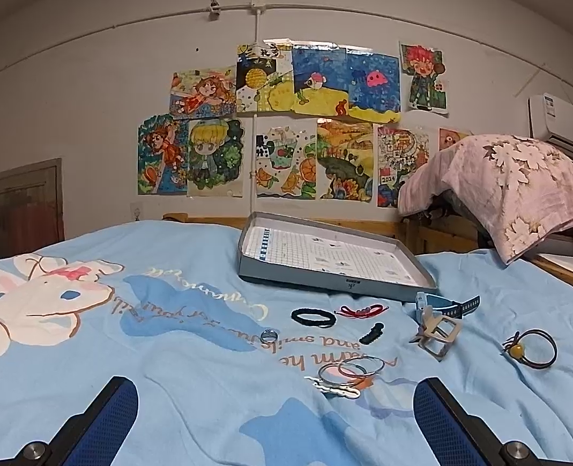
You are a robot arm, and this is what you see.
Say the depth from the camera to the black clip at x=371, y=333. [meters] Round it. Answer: 0.40 meters.
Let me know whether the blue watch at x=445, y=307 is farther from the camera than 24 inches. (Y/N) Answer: N.
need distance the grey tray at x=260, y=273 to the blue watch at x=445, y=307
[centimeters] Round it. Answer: 29 centimeters.
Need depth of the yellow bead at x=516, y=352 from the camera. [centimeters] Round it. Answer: 31 centimeters.
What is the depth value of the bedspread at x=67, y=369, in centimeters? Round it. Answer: 21 centimeters.
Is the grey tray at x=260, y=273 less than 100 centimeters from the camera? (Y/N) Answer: Y.
